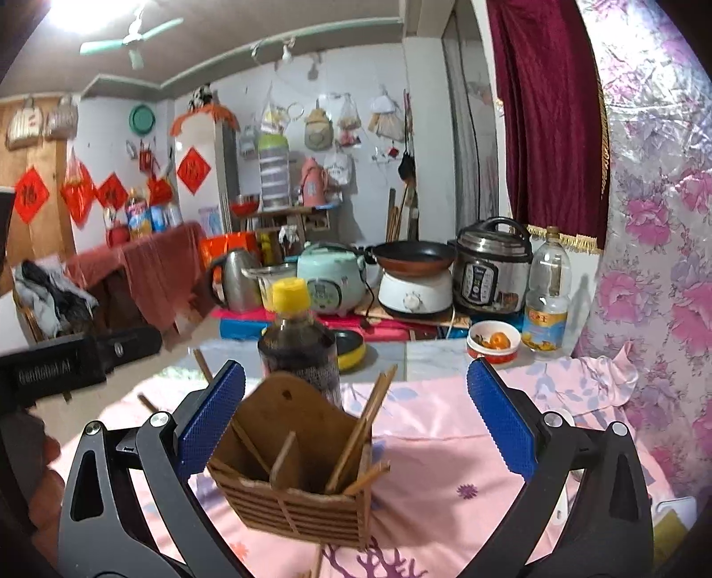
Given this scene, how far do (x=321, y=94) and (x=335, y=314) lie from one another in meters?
2.036

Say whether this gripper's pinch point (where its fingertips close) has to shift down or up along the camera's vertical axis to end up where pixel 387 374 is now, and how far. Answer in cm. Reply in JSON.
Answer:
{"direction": "down", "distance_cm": 3.5}

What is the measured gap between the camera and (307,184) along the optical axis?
6.174ft

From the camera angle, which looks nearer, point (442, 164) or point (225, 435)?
point (225, 435)

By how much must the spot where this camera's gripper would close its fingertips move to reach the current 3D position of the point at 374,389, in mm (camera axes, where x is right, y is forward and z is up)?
(13, 76, -47)

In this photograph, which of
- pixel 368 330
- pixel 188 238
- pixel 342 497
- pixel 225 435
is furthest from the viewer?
pixel 188 238

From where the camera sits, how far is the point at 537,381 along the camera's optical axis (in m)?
0.401

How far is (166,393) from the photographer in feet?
1.425

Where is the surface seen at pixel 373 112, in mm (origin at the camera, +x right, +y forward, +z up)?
(139, 1921, 1402)

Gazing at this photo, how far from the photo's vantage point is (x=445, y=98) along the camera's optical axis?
5.466 feet

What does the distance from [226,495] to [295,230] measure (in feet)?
6.081

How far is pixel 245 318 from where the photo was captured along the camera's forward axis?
879 mm

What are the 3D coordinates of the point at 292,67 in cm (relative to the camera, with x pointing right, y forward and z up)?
(-57.4, 184.2, 194.5)

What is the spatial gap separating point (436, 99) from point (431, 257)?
1634mm

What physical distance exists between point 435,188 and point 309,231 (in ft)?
3.366

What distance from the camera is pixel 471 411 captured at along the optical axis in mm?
380

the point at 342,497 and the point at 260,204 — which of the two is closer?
the point at 342,497

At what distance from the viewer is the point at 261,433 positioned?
226 millimetres

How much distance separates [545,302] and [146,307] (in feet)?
6.150

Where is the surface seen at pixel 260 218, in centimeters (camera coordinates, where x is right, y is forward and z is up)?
(-79.7, 213.5, 54.7)

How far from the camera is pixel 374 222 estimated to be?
2.297m

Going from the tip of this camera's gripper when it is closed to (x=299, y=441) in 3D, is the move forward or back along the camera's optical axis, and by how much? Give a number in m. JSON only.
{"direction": "forward", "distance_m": 0.093}

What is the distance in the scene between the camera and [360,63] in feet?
5.838

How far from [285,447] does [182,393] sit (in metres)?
0.381

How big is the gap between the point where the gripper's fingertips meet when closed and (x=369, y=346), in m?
0.549

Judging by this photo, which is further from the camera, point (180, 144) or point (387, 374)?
point (180, 144)

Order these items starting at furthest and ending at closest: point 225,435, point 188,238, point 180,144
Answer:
point 180,144 > point 188,238 > point 225,435
